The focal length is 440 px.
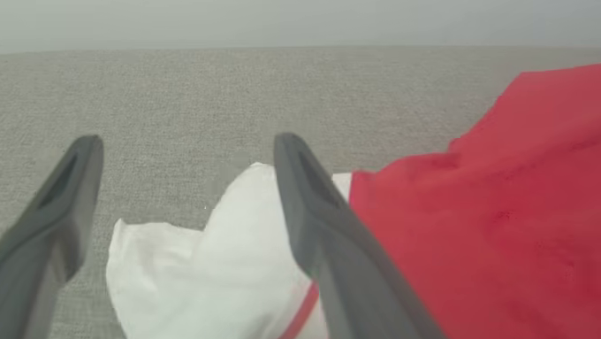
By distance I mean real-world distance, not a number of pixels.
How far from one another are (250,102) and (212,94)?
0.035 m

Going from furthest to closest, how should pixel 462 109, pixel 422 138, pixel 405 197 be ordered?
pixel 462 109
pixel 422 138
pixel 405 197

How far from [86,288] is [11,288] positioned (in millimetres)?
157

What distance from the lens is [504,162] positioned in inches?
10.73

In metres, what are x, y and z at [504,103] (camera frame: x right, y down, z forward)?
(0.138, -0.047, 0.330)

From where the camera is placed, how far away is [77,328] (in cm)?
18.5

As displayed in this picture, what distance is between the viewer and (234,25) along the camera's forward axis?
0.582 m

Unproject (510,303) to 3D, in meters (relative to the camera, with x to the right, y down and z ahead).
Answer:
(0.093, 0.060, 0.226)

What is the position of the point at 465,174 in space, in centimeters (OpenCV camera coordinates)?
(9.0, 0.2, 27.0)

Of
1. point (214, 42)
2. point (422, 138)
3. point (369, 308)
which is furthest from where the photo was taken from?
point (214, 42)

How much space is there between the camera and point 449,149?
0.990 feet

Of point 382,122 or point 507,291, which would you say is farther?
point 382,122

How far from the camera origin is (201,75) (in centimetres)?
37.3

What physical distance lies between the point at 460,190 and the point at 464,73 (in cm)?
17.0

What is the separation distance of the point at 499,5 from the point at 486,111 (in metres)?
0.347

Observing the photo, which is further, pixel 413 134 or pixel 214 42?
pixel 214 42

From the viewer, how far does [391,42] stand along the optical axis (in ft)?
2.057

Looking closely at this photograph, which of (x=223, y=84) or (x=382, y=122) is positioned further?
(x=223, y=84)

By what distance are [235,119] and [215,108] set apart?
0.075ft

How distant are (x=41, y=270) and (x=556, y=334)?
0.715ft

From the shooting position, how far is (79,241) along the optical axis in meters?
0.079

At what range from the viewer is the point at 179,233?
0.217 meters

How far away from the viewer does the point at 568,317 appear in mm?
223
